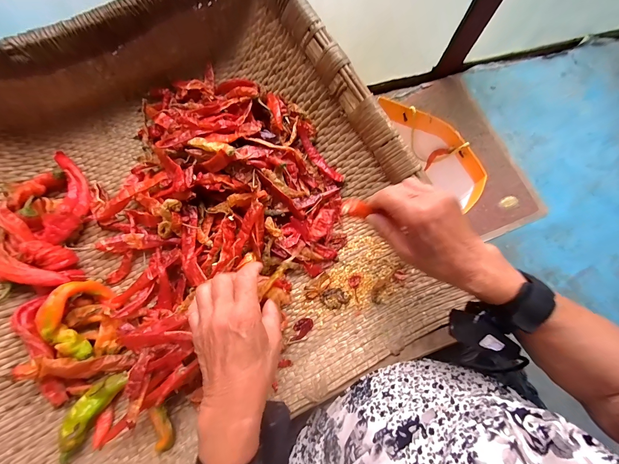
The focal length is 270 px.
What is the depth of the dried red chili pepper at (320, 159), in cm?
39.5
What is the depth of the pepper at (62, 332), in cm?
32.8
